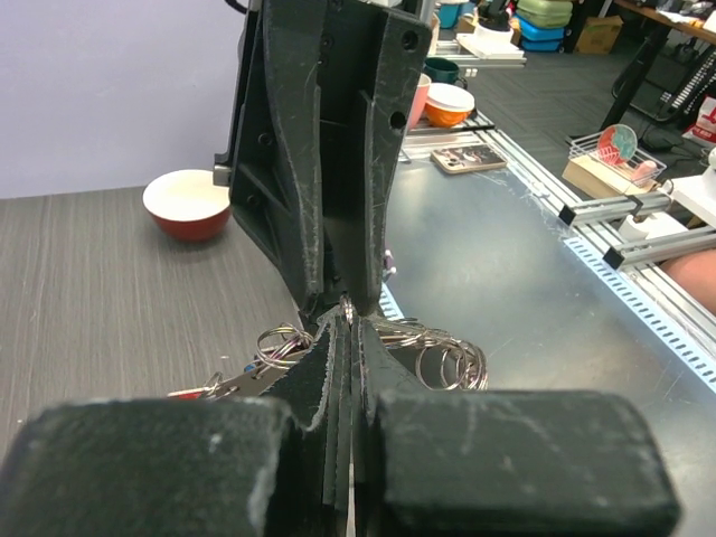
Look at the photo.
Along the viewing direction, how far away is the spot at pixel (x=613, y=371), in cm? 54.8 cm
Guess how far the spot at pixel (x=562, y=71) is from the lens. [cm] 405.9 cm
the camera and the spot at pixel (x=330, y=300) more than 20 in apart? no
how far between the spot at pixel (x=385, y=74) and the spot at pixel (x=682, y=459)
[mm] 536 mm
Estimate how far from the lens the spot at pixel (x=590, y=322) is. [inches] 23.7 in
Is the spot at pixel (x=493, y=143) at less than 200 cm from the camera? yes
